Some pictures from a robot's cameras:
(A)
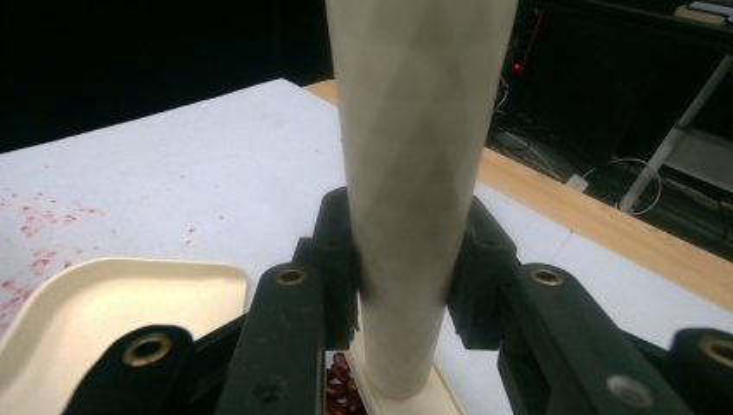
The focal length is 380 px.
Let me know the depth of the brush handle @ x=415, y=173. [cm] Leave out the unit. 6.2
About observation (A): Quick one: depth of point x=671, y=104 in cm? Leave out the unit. 125.4
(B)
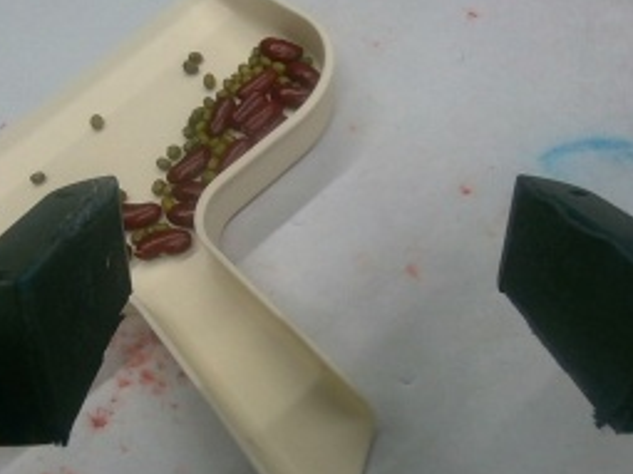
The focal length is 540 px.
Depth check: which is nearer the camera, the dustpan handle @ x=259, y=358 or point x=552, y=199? point x=552, y=199
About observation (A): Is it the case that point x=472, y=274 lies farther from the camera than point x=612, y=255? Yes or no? no
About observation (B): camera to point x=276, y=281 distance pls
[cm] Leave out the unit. 15.2
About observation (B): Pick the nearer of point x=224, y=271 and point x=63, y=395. point x=63, y=395
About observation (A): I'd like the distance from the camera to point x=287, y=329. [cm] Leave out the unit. 5.8
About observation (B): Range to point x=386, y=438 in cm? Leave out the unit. 12.7
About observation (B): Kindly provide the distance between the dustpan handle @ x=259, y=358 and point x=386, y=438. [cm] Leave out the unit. 3.8
